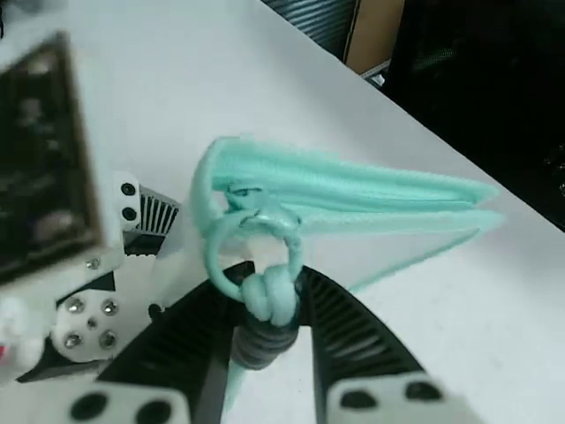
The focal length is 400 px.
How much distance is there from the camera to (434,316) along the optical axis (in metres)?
0.358

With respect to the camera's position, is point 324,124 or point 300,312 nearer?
point 300,312

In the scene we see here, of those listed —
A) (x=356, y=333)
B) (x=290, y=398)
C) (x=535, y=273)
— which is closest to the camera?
(x=356, y=333)

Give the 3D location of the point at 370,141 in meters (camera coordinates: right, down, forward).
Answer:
(0.100, -0.089, 0.501)

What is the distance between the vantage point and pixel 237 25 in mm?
580

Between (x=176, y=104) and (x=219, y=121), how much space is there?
0.054m

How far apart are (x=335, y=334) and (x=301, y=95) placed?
46.2 cm

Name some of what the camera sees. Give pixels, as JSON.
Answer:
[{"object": "pouch", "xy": [353, 199]}]

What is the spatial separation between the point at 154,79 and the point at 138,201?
358mm

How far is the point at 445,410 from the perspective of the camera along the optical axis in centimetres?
7.4

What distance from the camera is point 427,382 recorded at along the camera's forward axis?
0.082 metres

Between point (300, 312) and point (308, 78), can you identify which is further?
point (308, 78)

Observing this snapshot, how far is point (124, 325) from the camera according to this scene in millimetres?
151

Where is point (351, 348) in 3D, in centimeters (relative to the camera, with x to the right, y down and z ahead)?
(1.4, 3.2, 9.3)

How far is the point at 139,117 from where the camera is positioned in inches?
17.38

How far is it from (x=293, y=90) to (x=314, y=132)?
0.077 meters

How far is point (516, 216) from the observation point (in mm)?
456

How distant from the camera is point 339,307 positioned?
4.36 inches
